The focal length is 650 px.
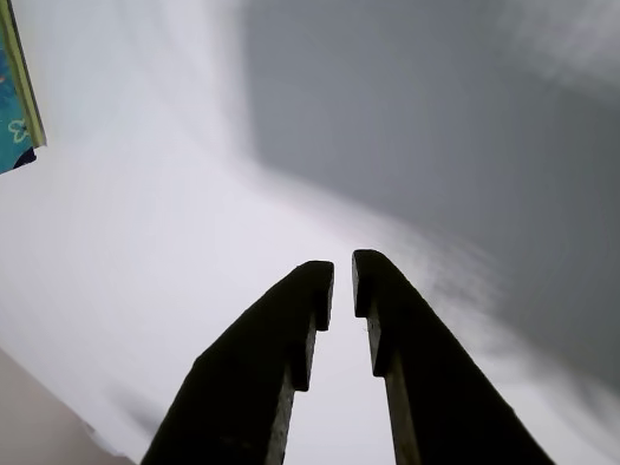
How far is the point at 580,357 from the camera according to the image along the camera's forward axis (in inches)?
5.54

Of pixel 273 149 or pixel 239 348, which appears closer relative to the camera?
pixel 239 348

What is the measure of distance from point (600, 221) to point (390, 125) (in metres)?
0.052

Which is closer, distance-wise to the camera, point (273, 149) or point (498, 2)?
point (498, 2)

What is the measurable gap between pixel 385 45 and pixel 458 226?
45 millimetres

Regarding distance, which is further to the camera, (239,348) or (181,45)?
(181,45)

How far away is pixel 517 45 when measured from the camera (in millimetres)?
117

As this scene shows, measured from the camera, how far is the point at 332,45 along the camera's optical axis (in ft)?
0.468

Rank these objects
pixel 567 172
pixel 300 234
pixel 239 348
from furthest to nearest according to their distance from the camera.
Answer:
pixel 300 234
pixel 567 172
pixel 239 348

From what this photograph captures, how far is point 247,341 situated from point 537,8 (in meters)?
0.080

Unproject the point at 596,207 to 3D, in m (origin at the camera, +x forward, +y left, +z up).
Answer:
(0.123, -0.059, 0.005)

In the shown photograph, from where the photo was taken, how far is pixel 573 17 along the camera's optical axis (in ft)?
0.349

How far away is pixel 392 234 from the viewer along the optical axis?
6.24 inches

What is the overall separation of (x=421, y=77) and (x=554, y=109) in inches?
1.20

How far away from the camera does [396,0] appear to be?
0.128 meters

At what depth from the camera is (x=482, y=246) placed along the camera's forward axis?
14.5 centimetres

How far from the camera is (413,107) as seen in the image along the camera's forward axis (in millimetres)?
139

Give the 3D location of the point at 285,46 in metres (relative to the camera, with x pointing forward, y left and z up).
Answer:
(0.150, 0.006, 0.044)

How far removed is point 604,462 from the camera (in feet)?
0.490

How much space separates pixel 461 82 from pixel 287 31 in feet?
0.144

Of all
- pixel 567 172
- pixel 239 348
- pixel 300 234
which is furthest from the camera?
pixel 300 234

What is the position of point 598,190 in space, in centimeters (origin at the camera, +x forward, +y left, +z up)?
(12.1, -5.8, 0.9)
